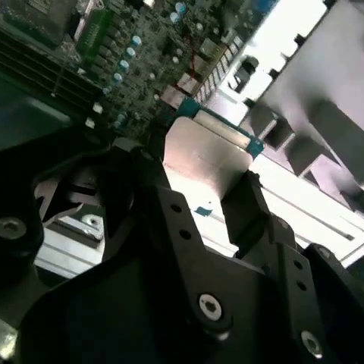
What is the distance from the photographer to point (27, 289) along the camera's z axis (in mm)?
62

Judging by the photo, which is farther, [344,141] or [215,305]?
[344,141]

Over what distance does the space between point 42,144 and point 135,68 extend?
23.9 cm

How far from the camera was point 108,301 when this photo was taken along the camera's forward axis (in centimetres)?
6.2

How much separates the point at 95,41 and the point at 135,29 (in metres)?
0.042

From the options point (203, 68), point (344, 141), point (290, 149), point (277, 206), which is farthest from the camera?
point (277, 206)

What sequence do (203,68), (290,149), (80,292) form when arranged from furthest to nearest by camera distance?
(290,149) > (203,68) > (80,292)

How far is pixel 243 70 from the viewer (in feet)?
1.055

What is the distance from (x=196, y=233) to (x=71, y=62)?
286mm

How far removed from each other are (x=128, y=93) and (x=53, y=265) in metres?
0.348

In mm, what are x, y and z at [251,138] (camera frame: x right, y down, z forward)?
(32, -20, 141)

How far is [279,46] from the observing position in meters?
0.306

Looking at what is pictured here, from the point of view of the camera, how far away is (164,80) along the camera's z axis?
0.311m

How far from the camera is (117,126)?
0.342 m

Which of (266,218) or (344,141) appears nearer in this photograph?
(266,218)

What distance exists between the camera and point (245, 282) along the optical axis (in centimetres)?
8.2

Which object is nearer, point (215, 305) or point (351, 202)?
point (215, 305)

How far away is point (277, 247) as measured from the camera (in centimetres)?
9.8

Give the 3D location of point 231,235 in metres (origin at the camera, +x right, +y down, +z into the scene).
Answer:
(0.023, 0.025, 0.139)

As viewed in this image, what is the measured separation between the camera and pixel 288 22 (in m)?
0.295

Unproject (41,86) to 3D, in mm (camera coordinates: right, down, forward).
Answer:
(-150, -103, 317)

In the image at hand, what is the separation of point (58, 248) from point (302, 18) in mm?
461
